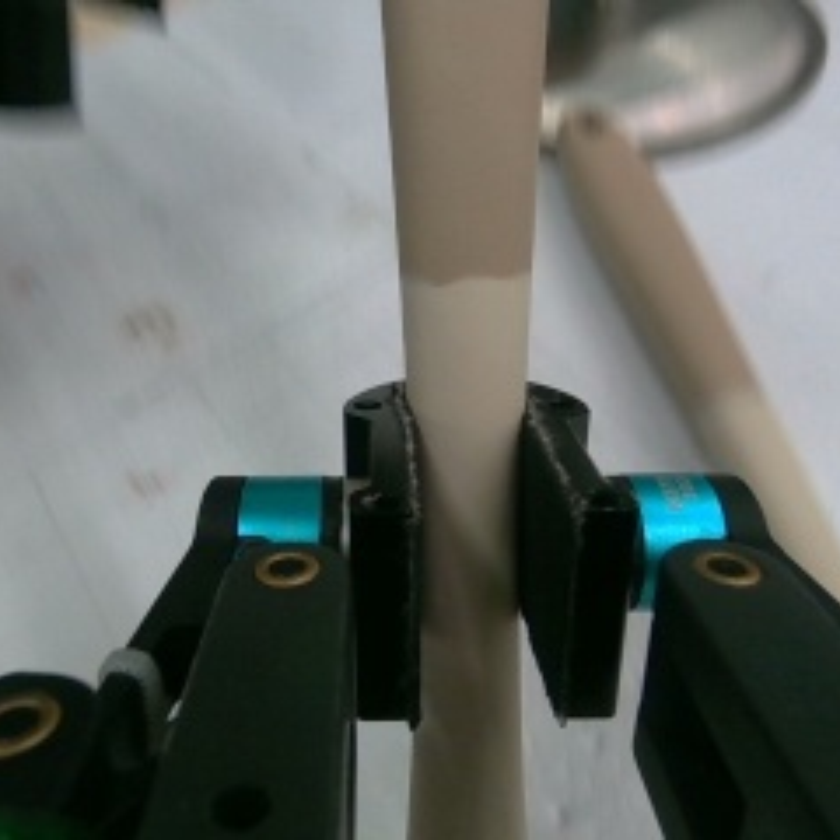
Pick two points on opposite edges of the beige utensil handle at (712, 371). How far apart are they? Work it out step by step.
Real span ≈ 1.6 cm
Endpoints: (674, 391), (742, 356)
Span in the image = √((742 − 674)² + (391 − 356)²) = 76 px
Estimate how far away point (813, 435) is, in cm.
17.5
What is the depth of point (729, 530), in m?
0.08
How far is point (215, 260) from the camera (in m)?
0.24
